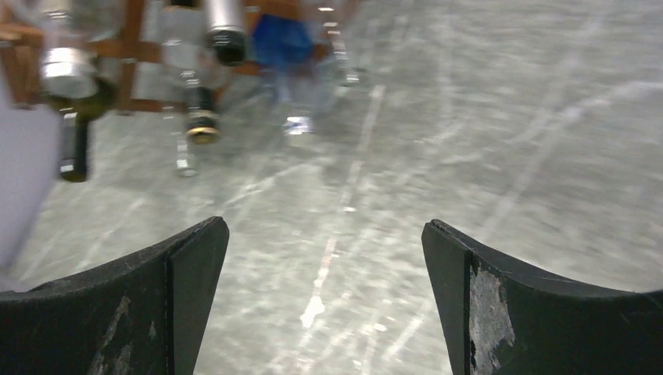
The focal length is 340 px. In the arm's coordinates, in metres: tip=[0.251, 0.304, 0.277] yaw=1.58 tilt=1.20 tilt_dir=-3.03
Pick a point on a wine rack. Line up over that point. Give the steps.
Wine rack: at (21, 37)
Going straight down, the gripper lands at: (394, 270)
Gap right in the picture ≈ -0.350 m
Gap up in the picture ≈ 0.228 m
Picture right, in the arm's axes = (cos(yaw), sin(yaw)) = (cos(1.58), sin(1.58)) = (-0.009, 1.000)
Picture up, in the arm's axes = (-sin(yaw), cos(yaw)) = (-1.000, -0.009)
Move = gap right * picture right + gap up * picture up = -0.350 * (-0.009, 1.000) + 0.228 * (-1.000, -0.009) = (-0.225, -0.352) m
Goal = tip + move = (0.251, 0.304) + (-0.225, -0.352) = (0.026, -0.048) m
Length of the move = sqrt((-0.225)^2 + (-0.352)^2) = 0.418 m
Lined up to begin with (within 0.02 m)? 0.418 >= 0.02, so no
